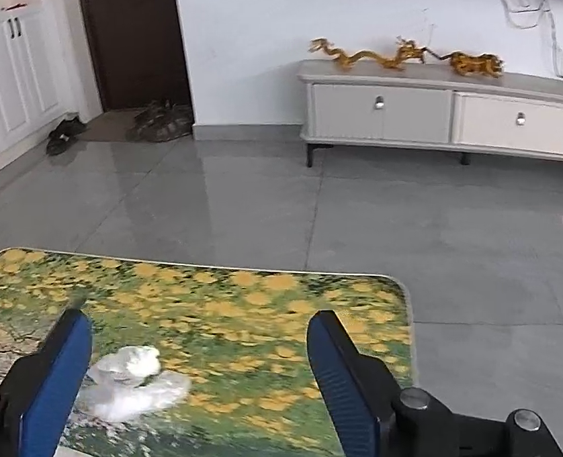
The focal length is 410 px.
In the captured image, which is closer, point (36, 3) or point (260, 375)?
point (260, 375)

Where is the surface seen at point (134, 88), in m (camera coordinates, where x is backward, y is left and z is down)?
(-2.623, 0.995, -0.976)

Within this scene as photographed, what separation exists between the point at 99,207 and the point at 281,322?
4.592 feet

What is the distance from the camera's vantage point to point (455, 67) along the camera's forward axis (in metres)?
1.592

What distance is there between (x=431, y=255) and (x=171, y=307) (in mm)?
1004

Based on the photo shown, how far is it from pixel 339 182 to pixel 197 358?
1349 mm

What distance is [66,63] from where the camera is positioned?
2379 mm

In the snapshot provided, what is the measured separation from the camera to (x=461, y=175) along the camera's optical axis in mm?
1682

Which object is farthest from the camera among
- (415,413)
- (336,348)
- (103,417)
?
(103,417)

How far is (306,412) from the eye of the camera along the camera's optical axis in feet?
1.103

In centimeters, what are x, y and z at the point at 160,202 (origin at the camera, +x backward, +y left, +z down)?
(-159.3, 47.8, -10.4)

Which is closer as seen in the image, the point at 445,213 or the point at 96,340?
the point at 96,340

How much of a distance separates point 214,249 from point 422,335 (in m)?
0.696

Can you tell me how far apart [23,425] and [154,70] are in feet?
9.200

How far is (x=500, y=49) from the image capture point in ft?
5.294

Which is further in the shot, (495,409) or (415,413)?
(495,409)

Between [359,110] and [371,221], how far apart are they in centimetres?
48.2

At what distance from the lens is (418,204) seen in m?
1.511

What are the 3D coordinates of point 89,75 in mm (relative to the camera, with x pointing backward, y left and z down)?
(-2549, 1328, -1094)

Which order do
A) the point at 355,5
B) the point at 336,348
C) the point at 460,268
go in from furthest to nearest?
the point at 355,5, the point at 460,268, the point at 336,348

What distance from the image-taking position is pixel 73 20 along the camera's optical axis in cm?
230.8

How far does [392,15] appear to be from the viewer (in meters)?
1.614

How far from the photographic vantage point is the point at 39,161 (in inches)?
81.35
